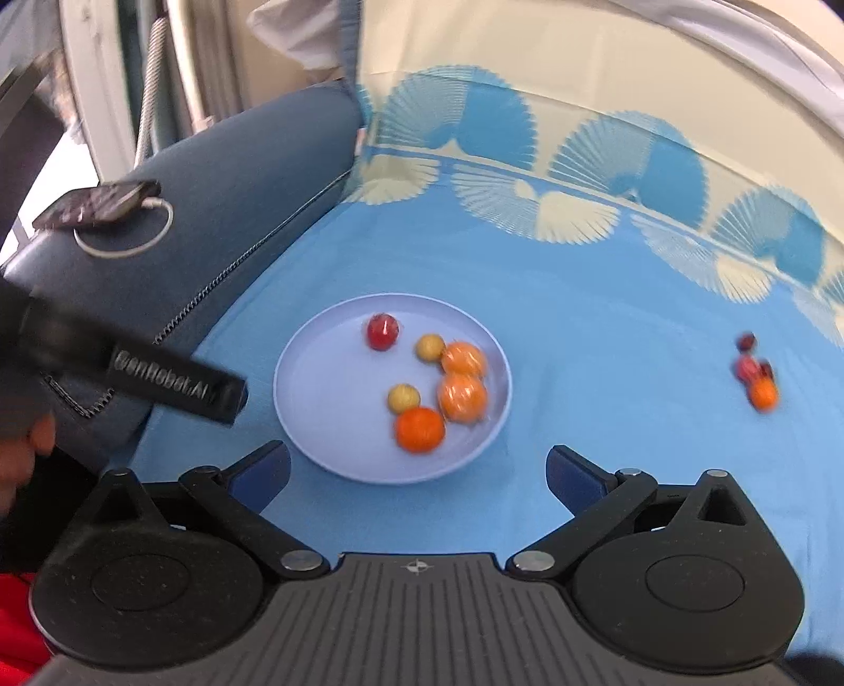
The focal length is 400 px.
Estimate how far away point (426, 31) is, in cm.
47.7
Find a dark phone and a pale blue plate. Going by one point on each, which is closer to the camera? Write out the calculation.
Dark phone: at (112, 208), depth ~ 26.0 cm
Pale blue plate: at (332, 384), depth ~ 34.0 cm
Depths: 26.0 < 34.0
Answer: dark phone
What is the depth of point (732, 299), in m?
0.432
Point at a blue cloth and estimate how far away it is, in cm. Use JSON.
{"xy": [620, 351], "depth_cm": 37.5}
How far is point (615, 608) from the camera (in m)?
0.043
